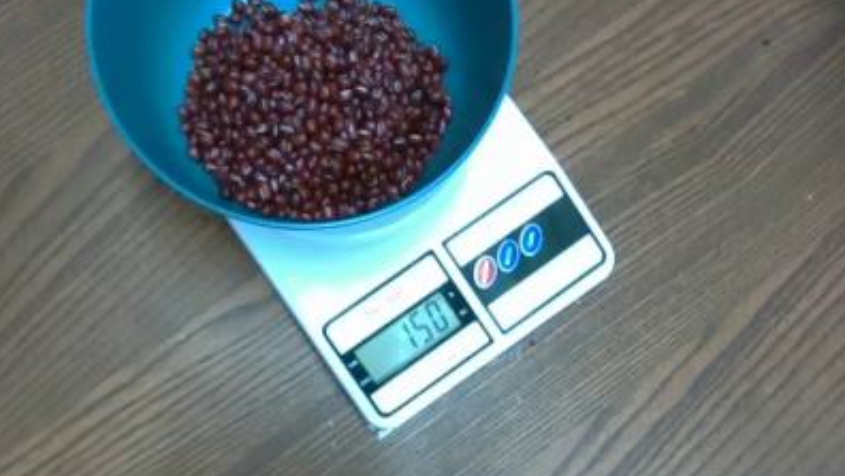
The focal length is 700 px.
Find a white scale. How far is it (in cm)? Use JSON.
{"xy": [419, 291], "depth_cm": 34.5}
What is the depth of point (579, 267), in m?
0.35
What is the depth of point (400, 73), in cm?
31.8
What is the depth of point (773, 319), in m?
0.37
